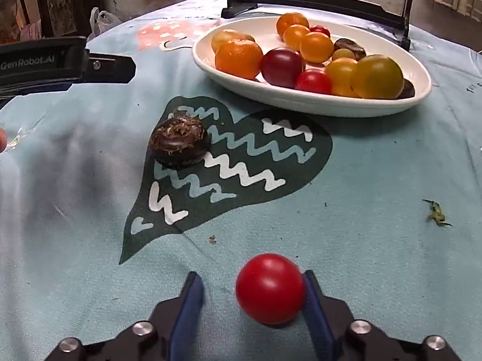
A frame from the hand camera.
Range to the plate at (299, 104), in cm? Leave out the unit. 17.3
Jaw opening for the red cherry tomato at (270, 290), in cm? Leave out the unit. 3.0
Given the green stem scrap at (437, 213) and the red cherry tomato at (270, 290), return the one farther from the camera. green stem scrap
